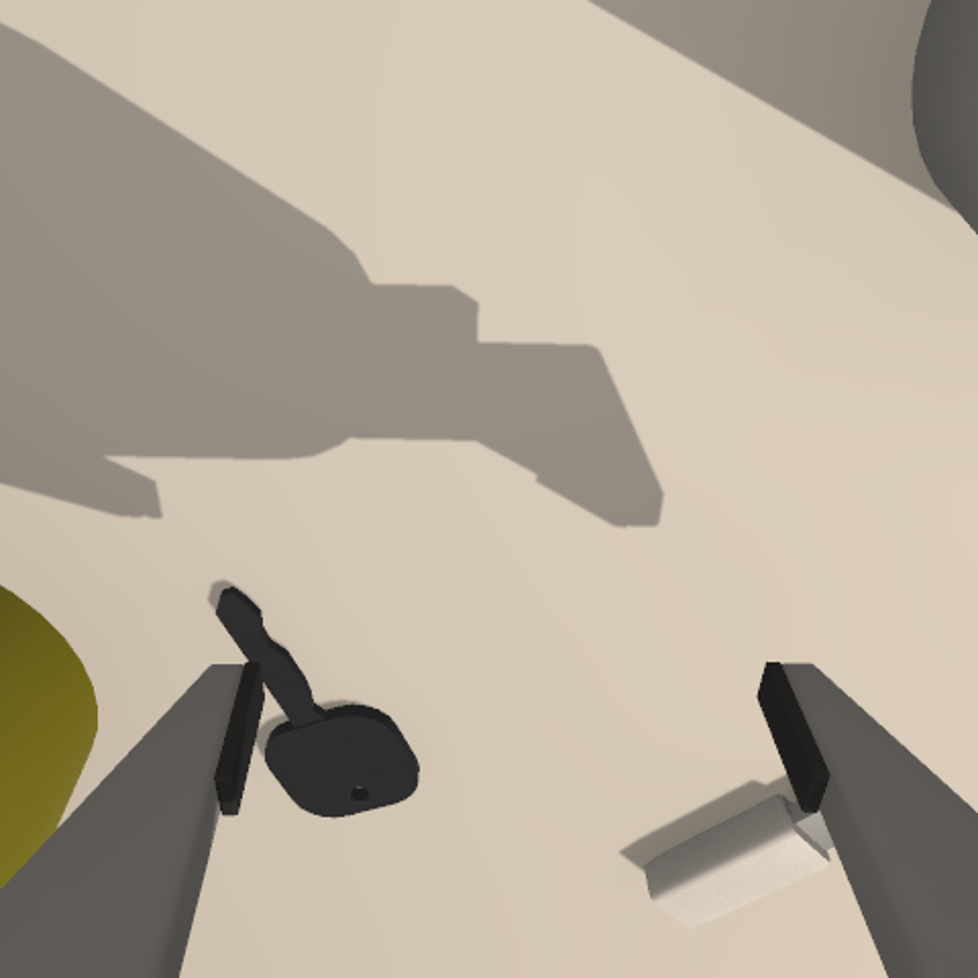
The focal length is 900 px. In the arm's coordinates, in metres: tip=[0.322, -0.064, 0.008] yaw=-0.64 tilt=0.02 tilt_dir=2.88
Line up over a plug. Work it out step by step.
Plug: pixel (738, 860)
Where the gripper would land: (506, 561)
Offset right in the image ≈ 0.049 m
Offset up in the image ≈ -0.067 m
Image right, in the arm's axes = (cos(yaw), sin(yaw)) = (cos(-0.64), sin(-0.64)) = (0.802, -0.597)
Image up, in the arm's axes = (-sin(yaw), cos(yaw)) = (0.597, 0.802)
Move = offset right × image right + offset up × image up = 0.049 × (0.802, -0.597) + (-0.067) × (0.597, 0.802) = (-0.001, -0.083) m
Goal = tip + move = (0.322, -0.064) + (-0.001, -0.083) = (0.321, -0.147) m
Distance to move = √((-0.001)² + (-0.083)²) = 0.083 m
Lined up to begin with (within 0.02 m)? 0.083 ≥ 0.02, so no
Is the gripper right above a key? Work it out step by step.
Key: pixel (318, 740)
Where the gripper would land: (506, 561)
Offset right in the image ≈ -0.034 m
Offset up in the image ≈ -0.040 m
Image right, in the arm's axes = (cos(yaw), sin(yaw)) = (cos(-0.64), sin(-0.64)) = (0.802, -0.597)
Image up, in the arm's axes = (-sin(yaw), cos(yaw)) = (0.597, 0.802)
Move = offset right × image right + offset up × image up = -0.034 × (0.802, -0.597) + (-0.040) × (0.597, 0.802) = (-0.051, -0.012) m
Goal = tip + move = (0.322, -0.064) + (-0.051, -0.012) = (0.271, -0.076) m
Distance to move = √((-0.051)² + (-0.012)²) = 0.052 m
Lined up (within 0.02 m)? 0.052 ≥ 0.02, so no
